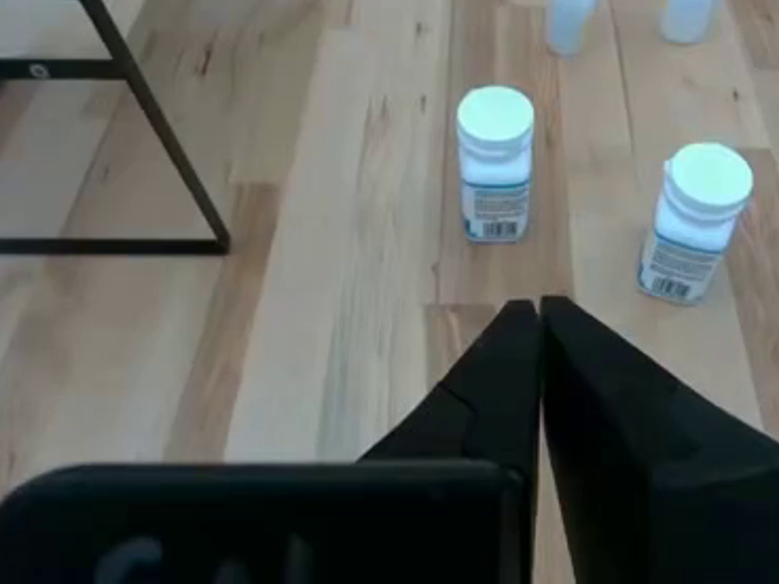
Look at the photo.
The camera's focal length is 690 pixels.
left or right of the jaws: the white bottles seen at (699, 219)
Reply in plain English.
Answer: The white bottles seen at (699, 219) is positioned to the gripper's right.
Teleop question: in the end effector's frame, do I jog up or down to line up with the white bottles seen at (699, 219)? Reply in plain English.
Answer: For pointing at the white bottles seen at (699, 219), the required vertical shift in the end effector's frame is down.
